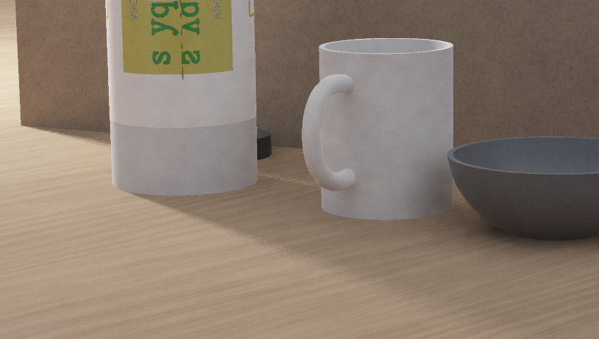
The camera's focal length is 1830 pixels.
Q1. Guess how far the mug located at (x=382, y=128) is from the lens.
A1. The camera is 98.3 centimeters from the mug located at (x=382, y=128).

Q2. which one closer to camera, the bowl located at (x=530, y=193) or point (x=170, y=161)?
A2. That would be the bowl located at (x=530, y=193).

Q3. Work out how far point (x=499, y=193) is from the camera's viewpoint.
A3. Somewhere near 91.5 centimeters.

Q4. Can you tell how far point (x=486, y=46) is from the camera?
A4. 113.7 centimeters from the camera.

